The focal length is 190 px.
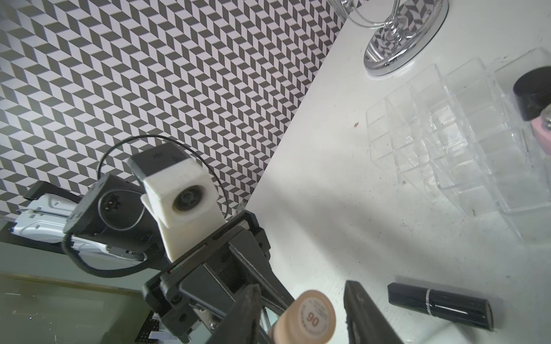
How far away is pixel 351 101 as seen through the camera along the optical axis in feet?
1.359

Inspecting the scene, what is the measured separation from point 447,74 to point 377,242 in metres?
0.235

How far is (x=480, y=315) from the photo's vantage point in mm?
140

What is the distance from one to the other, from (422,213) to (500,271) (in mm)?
73

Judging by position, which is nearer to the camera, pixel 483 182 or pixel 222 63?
pixel 483 182

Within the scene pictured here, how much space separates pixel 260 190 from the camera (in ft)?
1.968

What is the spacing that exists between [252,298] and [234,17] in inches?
26.61

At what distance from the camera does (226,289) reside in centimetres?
13.6

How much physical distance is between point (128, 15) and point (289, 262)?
63.9cm

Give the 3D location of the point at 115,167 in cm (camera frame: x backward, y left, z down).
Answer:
(-52.2, 47.9, -3.2)

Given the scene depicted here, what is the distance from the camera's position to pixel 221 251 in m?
0.162

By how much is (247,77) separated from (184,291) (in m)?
0.597

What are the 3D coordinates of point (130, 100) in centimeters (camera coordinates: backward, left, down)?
(-49.4, 41.5, -19.3)

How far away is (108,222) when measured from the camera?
166mm

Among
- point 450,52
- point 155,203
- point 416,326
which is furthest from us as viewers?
point 450,52

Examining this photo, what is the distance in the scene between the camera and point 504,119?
0.628 ft

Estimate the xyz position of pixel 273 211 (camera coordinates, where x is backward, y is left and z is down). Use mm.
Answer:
(-467, 41, 71)

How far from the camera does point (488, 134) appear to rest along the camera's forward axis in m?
0.197

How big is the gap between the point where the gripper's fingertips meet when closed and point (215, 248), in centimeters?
9.3

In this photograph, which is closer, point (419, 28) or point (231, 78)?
point (419, 28)

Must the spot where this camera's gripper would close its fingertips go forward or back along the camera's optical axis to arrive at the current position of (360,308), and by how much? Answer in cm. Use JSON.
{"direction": "back", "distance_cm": 2.3}

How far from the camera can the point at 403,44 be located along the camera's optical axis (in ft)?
1.107

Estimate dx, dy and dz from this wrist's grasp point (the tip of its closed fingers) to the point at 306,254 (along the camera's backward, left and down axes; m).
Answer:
(-0.226, -0.022, 0.064)

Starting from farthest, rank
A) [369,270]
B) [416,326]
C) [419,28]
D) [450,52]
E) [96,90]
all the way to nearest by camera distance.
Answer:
1. [96,90]
2. [419,28]
3. [450,52]
4. [369,270]
5. [416,326]

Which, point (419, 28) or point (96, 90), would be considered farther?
point (96, 90)

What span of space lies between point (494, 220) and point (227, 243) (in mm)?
233

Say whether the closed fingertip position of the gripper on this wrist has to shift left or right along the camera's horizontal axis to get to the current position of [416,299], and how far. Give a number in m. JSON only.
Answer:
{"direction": "right", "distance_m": 0.106}
